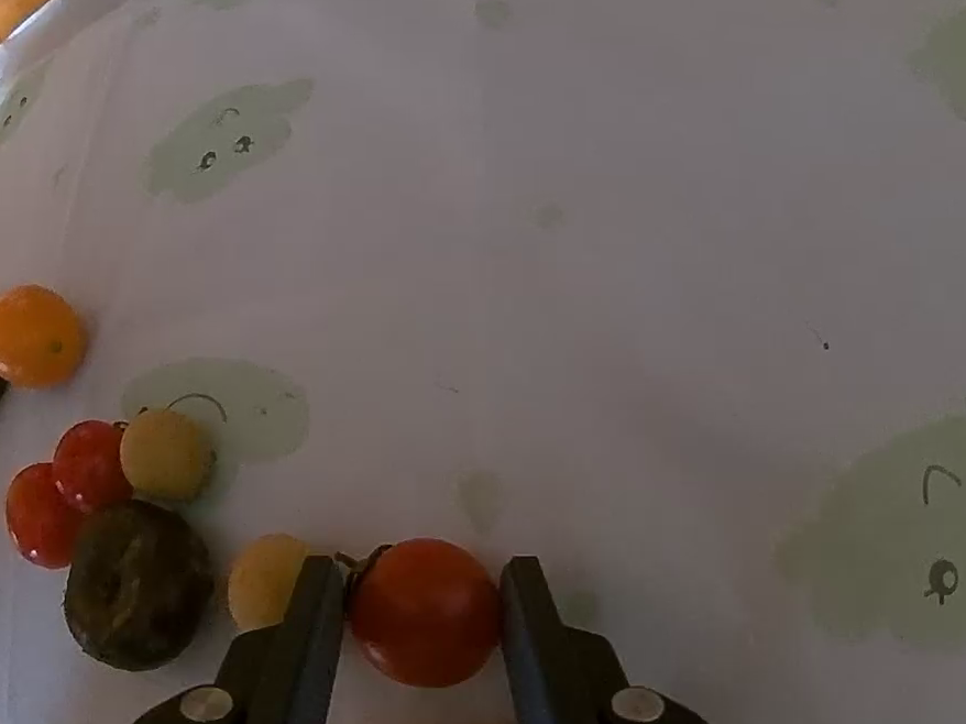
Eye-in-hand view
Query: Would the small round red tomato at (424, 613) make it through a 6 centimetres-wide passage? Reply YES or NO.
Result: YES
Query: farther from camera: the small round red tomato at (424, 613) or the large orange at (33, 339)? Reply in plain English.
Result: Of the small round red tomato at (424, 613) and the large orange at (33, 339), the more remote from the camera is the large orange.
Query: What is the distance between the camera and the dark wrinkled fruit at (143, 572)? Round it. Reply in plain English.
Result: The photo places the dark wrinkled fruit at (143, 572) at a depth of 14 centimetres.
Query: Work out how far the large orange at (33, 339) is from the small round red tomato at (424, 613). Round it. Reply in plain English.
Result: distance from the large orange at (33, 339) to the small round red tomato at (424, 613) is roughly 15 centimetres
